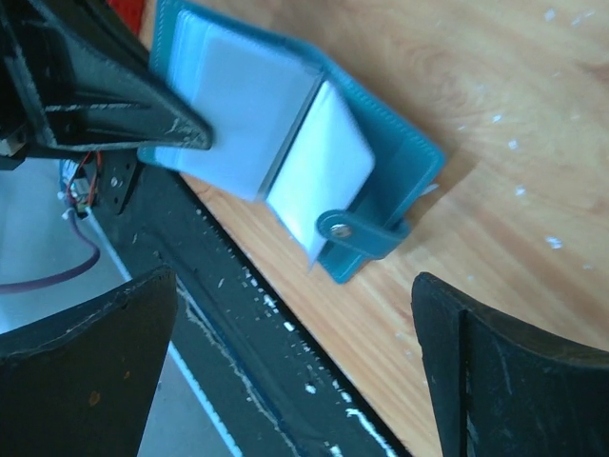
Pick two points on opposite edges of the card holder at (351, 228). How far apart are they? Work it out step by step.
Actual span: about 14.4 cm
Edges: (151, 55), (404, 213)
Span in the image = sqrt((404 - 151)^2 + (213 - 55)^2) = 298 px
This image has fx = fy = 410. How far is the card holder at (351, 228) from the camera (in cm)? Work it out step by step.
Distance from the camera = focal length * actual span / span in the image = 410 * 14.4 / 298 = 19.8 cm
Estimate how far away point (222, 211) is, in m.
0.310
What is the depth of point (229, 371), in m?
0.314
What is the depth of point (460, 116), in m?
0.196
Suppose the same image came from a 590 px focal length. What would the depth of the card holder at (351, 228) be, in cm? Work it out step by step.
Distance from the camera = focal length * actual span / span in the image = 590 * 14.4 / 298 = 28.5 cm
